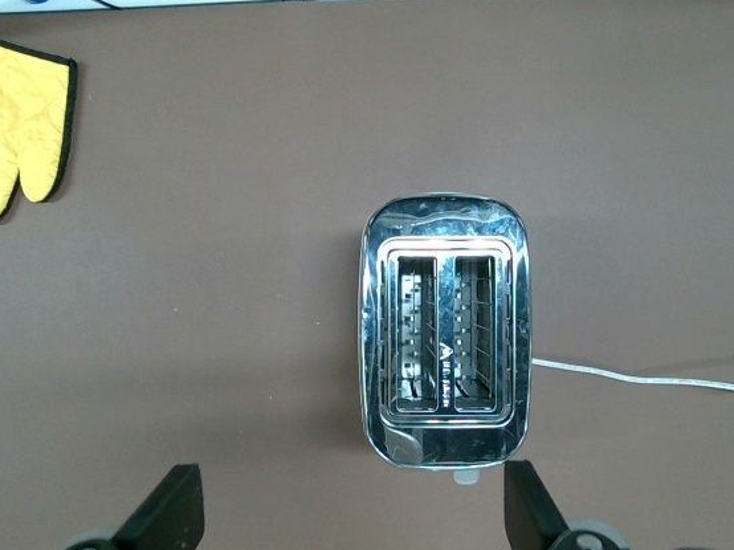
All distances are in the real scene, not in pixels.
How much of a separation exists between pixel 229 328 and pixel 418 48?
1.396 ft

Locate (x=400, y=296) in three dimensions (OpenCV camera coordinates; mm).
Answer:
(31, 20, 472)

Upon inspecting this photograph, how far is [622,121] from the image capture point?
635 mm

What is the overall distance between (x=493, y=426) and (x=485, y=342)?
0.271ft

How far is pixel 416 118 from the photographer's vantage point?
2.123ft

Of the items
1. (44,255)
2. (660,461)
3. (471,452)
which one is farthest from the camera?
(44,255)

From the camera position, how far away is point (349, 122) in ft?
2.14

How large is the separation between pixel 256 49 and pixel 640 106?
1.616 ft

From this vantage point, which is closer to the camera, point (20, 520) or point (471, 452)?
point (471, 452)

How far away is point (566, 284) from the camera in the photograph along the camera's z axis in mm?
632

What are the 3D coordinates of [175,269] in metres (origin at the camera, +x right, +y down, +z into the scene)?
(-0.241, -0.006, 0.655)

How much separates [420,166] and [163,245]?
1.113 ft

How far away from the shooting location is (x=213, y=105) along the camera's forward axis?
660mm

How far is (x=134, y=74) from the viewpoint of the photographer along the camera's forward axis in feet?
2.19

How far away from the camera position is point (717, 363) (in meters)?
0.62

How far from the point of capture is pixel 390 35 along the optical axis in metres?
0.65

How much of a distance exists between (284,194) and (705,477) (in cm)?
63.9

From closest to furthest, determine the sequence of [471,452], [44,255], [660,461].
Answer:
[471,452], [660,461], [44,255]

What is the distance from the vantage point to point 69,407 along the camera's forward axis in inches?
25.83

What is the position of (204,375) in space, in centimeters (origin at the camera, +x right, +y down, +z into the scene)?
(-20.3, 12.7, 64.9)

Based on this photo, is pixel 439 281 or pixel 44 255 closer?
pixel 439 281

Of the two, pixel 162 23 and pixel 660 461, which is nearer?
pixel 660 461

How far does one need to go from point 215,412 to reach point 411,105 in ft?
1.50
